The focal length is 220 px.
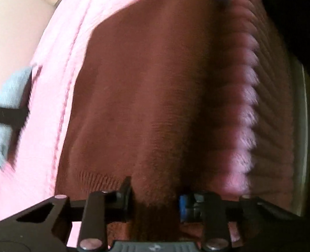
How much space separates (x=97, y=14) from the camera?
1.586ft

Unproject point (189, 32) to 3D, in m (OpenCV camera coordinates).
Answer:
(0.024, -0.066, 0.142)

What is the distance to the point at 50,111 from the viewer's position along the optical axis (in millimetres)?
492

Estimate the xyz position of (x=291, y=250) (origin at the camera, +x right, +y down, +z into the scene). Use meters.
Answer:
(0.043, 0.039, 0.050)

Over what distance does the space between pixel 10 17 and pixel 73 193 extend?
1.660 meters

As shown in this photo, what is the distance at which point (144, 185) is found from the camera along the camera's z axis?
0.393 feet

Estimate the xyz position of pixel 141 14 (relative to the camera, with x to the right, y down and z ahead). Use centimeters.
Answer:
(-1.6, -12.8, 22.4)

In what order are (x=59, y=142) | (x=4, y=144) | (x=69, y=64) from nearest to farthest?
1. (x=59, y=142)
2. (x=69, y=64)
3. (x=4, y=144)

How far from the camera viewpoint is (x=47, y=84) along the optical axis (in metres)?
0.599

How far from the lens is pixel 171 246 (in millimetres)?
61

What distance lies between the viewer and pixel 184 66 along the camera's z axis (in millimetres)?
136

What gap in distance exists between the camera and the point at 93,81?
0.910 feet

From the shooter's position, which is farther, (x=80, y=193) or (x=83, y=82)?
(x=83, y=82)

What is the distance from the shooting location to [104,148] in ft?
0.718

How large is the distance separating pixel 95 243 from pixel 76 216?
0.119 feet

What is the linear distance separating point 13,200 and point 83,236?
2.424 feet

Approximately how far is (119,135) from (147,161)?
9.3 centimetres

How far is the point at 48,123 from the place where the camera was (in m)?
0.474

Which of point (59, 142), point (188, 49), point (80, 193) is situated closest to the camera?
point (188, 49)

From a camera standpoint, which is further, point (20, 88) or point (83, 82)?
point (20, 88)

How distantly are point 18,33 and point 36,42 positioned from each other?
17.2 centimetres

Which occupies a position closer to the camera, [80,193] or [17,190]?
[80,193]

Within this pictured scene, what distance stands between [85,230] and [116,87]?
18.6cm
